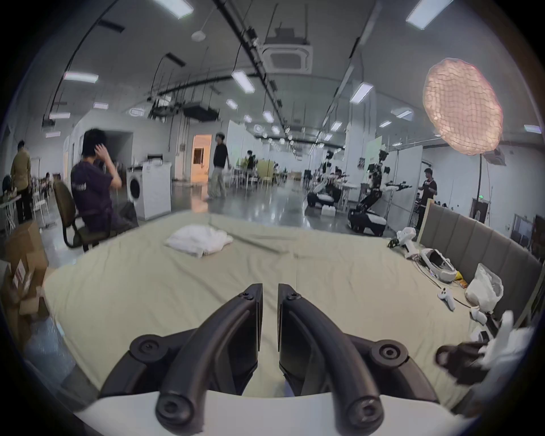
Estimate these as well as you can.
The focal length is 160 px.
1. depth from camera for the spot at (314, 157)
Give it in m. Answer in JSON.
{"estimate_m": 6.72}
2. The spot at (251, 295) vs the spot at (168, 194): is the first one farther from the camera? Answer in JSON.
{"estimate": false}
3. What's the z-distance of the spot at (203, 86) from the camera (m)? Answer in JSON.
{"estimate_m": 4.84}
